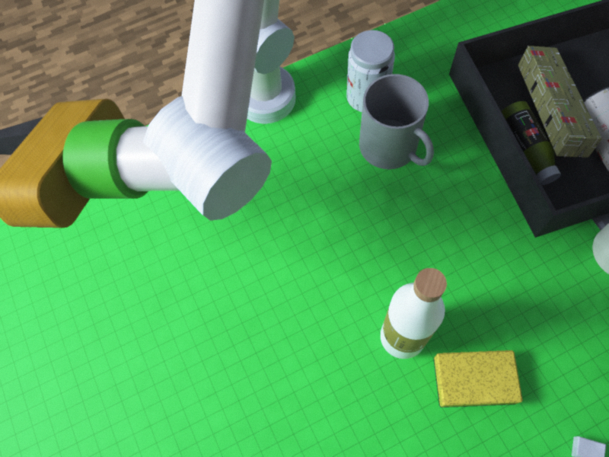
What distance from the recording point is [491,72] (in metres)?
0.94

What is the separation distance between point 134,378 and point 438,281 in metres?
0.43

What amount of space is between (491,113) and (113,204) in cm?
56.7

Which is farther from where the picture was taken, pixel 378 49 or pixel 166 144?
pixel 378 49

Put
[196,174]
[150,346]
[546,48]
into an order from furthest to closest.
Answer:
[546,48]
[150,346]
[196,174]

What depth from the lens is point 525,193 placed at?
81.7cm

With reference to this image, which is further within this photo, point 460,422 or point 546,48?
point 546,48

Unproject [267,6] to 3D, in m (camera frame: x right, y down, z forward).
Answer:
(-0.046, -0.277, 0.733)

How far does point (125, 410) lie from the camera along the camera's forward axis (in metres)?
0.76

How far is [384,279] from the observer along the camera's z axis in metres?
0.81

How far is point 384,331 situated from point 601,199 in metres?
0.34

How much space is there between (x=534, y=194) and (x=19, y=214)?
24.71 inches

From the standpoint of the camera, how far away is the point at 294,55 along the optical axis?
1.94 meters

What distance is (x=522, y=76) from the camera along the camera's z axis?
0.94 m

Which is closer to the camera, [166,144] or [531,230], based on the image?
[166,144]

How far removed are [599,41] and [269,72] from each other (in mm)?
548

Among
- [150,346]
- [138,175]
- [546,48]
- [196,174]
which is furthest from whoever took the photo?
[546,48]

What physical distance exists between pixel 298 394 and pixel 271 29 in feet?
1.55

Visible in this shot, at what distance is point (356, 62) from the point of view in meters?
0.82

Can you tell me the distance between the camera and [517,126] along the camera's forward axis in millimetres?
852

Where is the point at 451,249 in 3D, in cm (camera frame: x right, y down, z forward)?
(20.6, 2.9, 82.8)

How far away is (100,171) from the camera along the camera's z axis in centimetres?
48.3

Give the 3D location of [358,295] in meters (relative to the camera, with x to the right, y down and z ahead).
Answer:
(0.074, 0.091, 0.807)
